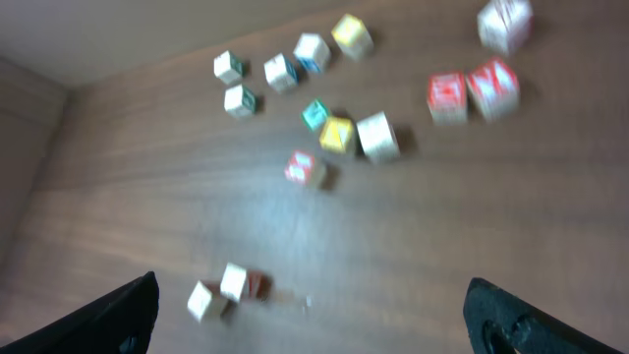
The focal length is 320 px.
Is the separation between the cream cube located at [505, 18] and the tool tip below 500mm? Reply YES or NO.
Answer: YES
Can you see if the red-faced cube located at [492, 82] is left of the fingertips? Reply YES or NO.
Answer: NO
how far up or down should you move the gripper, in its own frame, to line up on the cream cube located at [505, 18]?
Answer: 83mm up
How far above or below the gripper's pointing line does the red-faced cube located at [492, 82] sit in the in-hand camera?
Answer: 32mm up
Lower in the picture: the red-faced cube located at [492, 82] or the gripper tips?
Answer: The gripper tips
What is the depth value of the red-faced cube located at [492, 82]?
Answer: Around 272mm
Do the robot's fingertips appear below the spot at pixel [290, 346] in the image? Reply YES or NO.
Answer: NO
